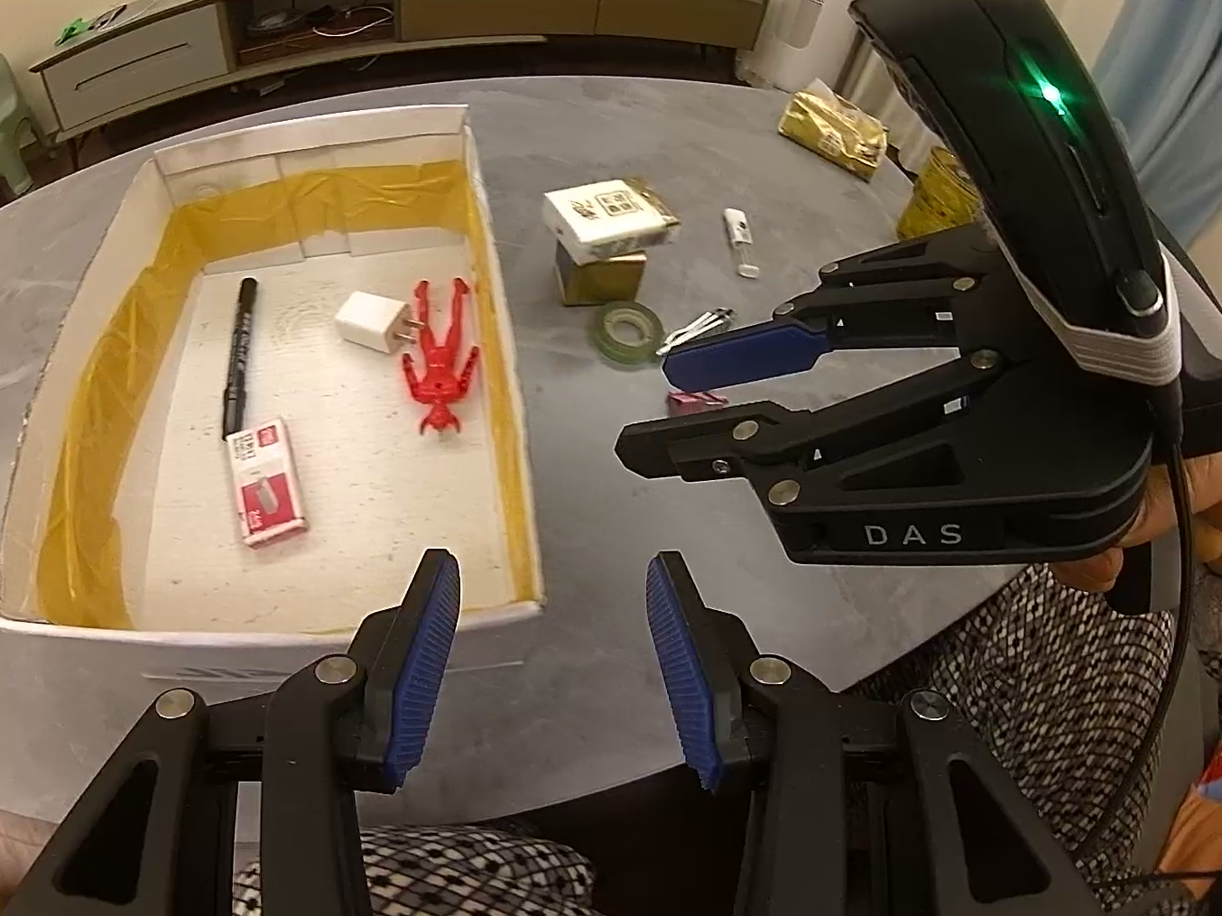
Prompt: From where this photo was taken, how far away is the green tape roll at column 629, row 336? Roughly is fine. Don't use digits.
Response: thirty-eight centimetres

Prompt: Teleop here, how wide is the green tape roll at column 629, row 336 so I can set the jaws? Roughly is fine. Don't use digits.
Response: five centimetres

